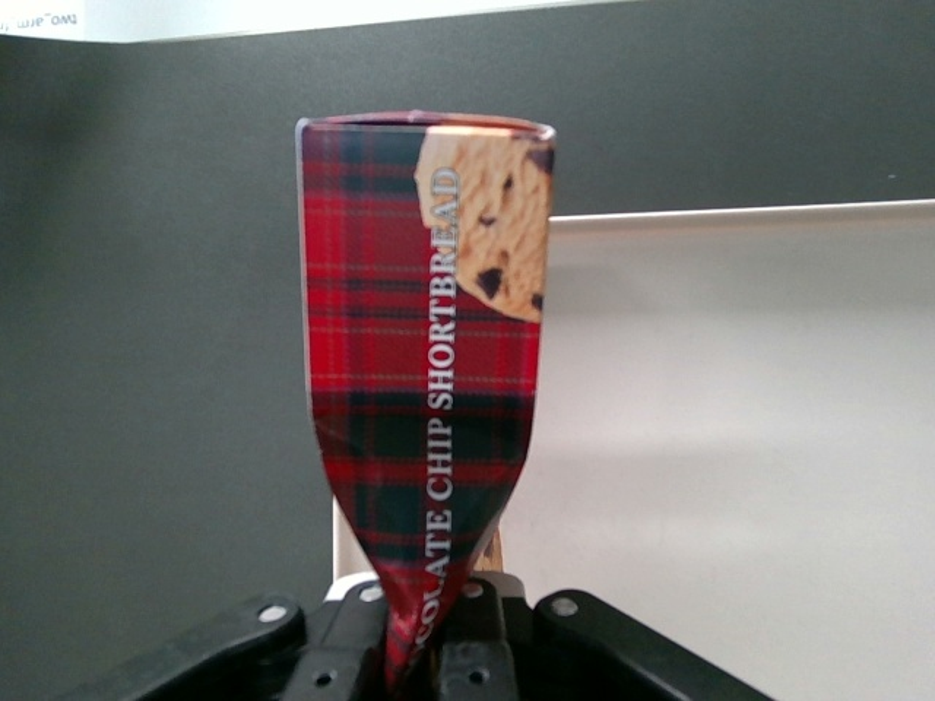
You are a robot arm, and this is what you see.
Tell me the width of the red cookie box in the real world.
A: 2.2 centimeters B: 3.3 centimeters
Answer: B
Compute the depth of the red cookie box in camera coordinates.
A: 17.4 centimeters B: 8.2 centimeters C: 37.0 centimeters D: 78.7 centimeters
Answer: B
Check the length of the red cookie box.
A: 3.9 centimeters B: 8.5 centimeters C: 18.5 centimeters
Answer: B
